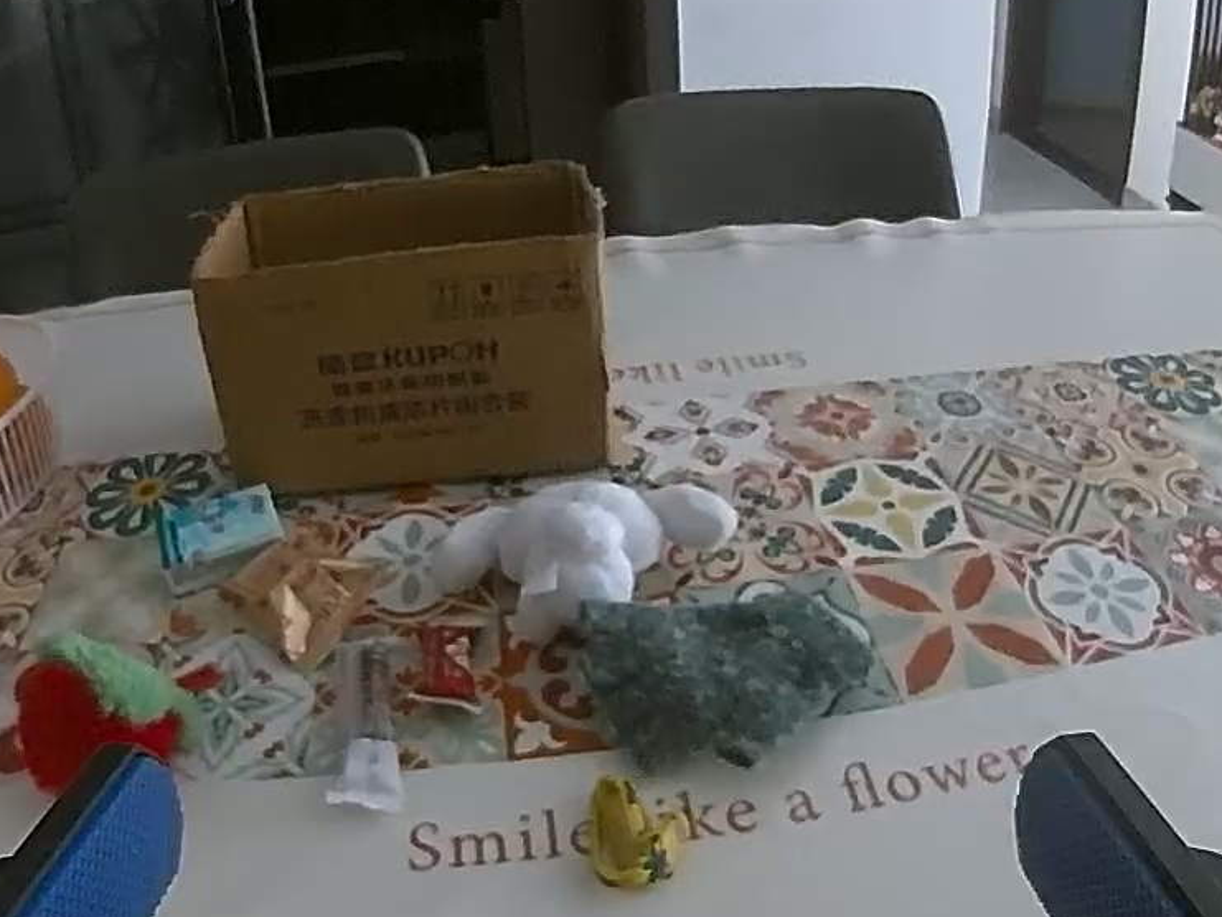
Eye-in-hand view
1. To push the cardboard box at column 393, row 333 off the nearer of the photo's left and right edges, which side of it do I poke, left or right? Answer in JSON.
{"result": "right"}
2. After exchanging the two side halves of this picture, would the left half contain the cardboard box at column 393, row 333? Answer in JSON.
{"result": "no"}
